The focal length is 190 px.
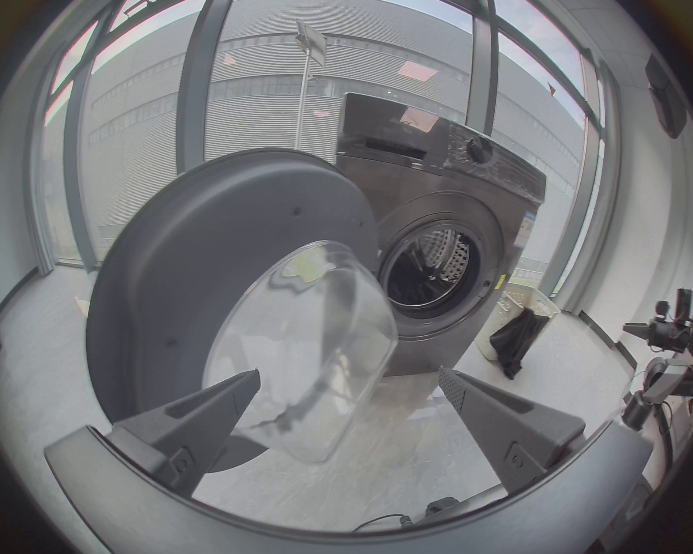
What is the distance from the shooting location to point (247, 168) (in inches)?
4.05

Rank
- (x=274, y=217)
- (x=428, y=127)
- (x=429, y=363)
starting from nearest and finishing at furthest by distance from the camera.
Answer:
(x=274, y=217)
(x=428, y=127)
(x=429, y=363)

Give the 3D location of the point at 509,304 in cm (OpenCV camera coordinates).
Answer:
(74.4, 12.7, 69.7)

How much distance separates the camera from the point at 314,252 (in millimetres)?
189

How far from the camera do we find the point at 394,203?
0.370 m

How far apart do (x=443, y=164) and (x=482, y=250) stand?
26.2 cm

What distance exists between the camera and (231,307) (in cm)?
12.5

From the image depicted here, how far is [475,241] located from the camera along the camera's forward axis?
1.413 feet

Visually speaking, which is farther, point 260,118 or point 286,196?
point 260,118

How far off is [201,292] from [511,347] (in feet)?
3.467

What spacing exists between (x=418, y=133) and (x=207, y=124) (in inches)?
42.90

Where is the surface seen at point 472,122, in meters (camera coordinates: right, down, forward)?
(0.692, -0.842, 0.734)

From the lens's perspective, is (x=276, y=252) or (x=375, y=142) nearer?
(x=276, y=252)

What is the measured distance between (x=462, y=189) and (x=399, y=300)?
1.335ft

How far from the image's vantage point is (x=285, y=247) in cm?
15.3

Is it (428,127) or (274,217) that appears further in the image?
(428,127)

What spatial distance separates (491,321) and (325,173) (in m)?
1.047

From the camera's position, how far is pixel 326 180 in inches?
6.36

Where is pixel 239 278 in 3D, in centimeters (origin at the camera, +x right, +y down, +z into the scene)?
(-7.5, 0.1, 12.3)

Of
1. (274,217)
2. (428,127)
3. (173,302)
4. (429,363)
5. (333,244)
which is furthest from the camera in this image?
(429,363)

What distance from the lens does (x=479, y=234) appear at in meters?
0.424

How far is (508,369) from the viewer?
2.354 feet

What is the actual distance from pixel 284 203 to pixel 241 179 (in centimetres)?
3.8
